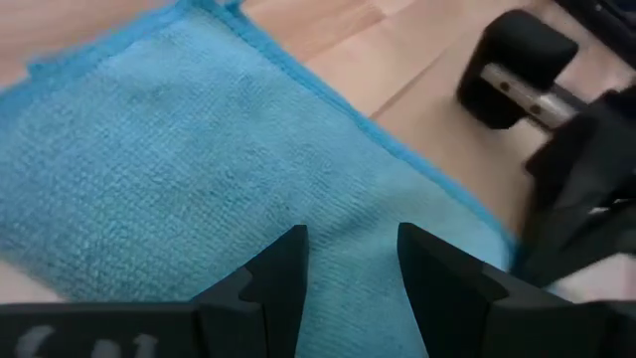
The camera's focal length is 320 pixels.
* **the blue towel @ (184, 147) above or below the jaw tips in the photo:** Above
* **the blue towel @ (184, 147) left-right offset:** Left 6.1 centimeters
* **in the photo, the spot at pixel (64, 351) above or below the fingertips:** Below
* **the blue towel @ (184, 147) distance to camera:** 11.9 centimeters
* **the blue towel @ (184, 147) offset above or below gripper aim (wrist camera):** Up 2.7 centimeters
